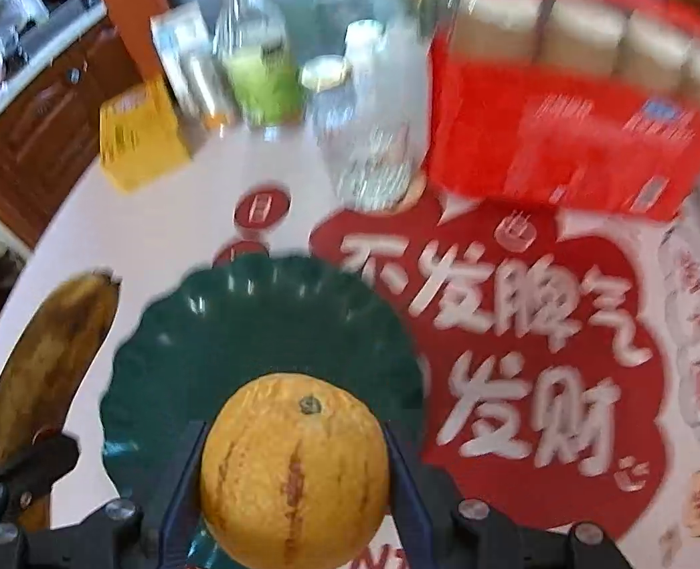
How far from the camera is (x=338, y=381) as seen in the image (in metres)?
0.284

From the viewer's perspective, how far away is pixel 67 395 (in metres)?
0.127

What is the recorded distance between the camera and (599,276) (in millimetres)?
318

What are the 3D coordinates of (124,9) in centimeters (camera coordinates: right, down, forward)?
(-27.6, -37.6, 39.0)

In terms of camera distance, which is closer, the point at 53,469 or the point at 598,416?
the point at 53,469

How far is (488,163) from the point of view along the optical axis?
0.323 m

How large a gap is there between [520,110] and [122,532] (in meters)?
0.322

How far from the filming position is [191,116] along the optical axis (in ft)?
1.620

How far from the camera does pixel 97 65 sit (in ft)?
3.784

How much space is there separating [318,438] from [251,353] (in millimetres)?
222

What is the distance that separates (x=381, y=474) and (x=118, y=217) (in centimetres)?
44.0

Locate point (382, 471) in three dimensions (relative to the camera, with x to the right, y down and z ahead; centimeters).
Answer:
(0.9, 4.7, 9.5)

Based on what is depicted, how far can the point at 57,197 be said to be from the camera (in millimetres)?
1097

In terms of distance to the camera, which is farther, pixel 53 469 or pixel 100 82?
pixel 100 82

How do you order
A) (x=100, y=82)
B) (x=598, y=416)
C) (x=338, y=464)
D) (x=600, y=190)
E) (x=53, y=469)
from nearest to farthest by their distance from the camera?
(x=338, y=464) < (x=53, y=469) < (x=598, y=416) < (x=600, y=190) < (x=100, y=82)

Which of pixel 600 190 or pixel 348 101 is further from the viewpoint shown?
pixel 348 101

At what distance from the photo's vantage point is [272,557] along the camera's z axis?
0.267 ft

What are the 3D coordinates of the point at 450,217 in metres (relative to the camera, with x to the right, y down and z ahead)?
(0.092, -0.061, 0.363)

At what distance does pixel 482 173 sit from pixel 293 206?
0.179 m

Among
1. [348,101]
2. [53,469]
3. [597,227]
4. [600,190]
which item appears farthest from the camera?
[348,101]

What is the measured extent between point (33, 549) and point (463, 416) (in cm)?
26.6

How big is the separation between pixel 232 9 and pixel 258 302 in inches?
11.57

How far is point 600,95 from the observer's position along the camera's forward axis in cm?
23.7
